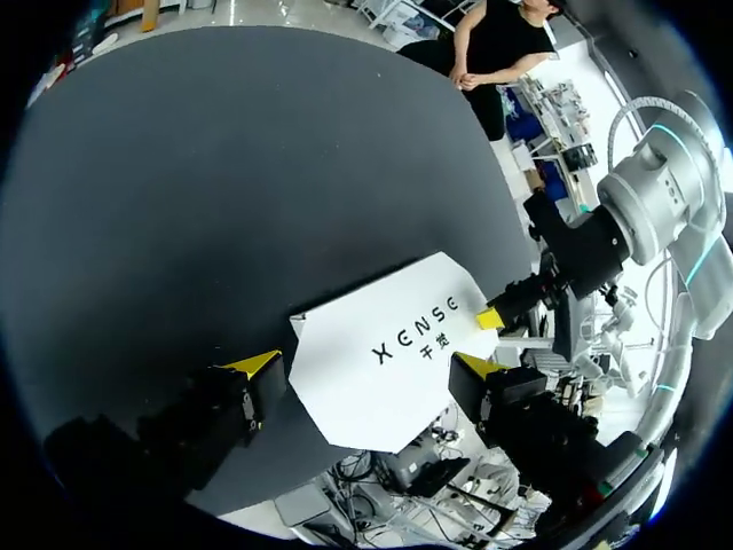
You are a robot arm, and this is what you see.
(1) Which is further off, the point at (289, 450) or the point at (483, 134)?
Solution: The point at (483, 134).
(2) Can you tell how far the point at (385, 423) is from the camera? Round it. Say it as you would aloud.
Solution: Nineteen centimetres.
(3) Compute the depth of the point at (395, 234) in camera coordinates. Round it. Say it as you would aloud.
Solution: Thirty-one centimetres.
(4) Judging from the image, how far is the point at (395, 234) from the point at (215, 325)? Round it. Say it as you would aloud.
Solution: Twenty-three centimetres.
